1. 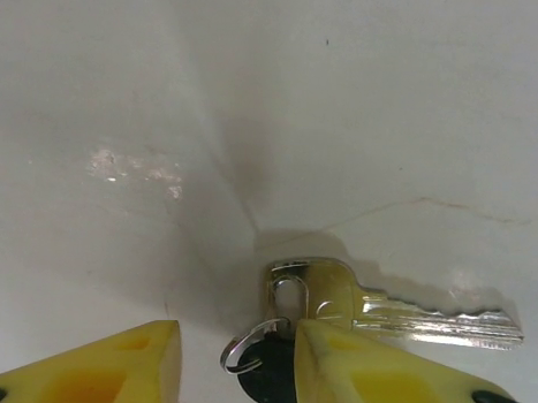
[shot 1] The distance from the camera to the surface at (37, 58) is 9.1 centimeters.
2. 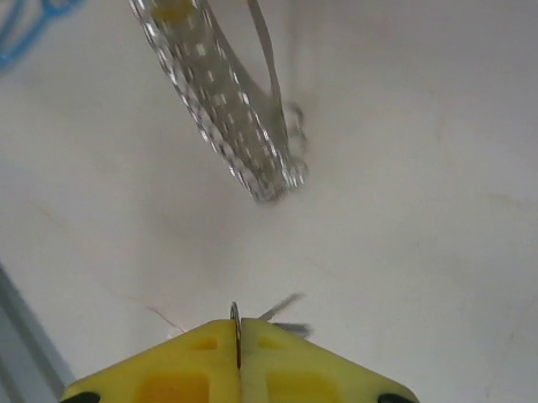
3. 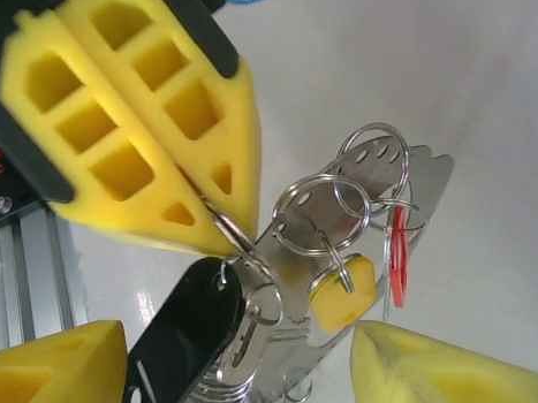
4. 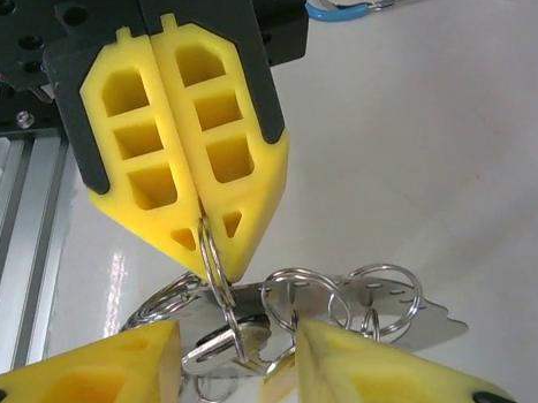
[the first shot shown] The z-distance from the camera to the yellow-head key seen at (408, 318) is 10.1 centimeters.
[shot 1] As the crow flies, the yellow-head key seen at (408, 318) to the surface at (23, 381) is 7.5 centimeters.
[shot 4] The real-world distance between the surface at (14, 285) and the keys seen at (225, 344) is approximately 22.4 centimeters.
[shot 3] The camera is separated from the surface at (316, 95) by 32.7 centimeters.
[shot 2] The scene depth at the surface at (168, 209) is 28.0 centimeters.
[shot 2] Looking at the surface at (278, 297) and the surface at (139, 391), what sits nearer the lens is the surface at (139, 391).
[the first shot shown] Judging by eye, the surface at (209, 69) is 8.8 centimeters from the camera.
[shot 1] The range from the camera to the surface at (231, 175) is 9.5 centimeters.
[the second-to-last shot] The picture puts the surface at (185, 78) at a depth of 9.2 centimeters.
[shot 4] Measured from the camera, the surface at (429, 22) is 38.3 centimeters away.
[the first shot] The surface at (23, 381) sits 6.5 centimeters from the camera.
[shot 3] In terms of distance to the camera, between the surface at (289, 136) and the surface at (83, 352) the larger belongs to the surface at (289, 136).
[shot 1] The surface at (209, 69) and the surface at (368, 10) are 3.1 centimeters apart.
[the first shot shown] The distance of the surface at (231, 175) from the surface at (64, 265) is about 5.0 centimeters.
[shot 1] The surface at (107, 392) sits 7.3 centimeters from the camera.
